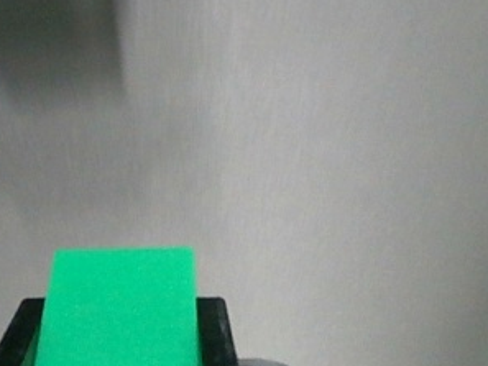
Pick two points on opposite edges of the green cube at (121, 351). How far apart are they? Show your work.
Real size ≈ 3.4 cm
Edge pixels: (36, 351), (199, 351)
Size in the image = 199 - 36 = 163 px
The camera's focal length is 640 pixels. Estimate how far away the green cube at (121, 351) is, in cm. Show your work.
Depth = focal length · real size / size in the image = 640 · 3.4 / 163 = 13.3 cm
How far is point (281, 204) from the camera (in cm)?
23.9
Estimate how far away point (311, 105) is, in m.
0.209
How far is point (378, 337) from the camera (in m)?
0.307
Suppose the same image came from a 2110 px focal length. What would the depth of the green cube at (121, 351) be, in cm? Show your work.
Depth = focal length · real size / size in the image = 2110 · 3.4 / 163 = 44.0 cm
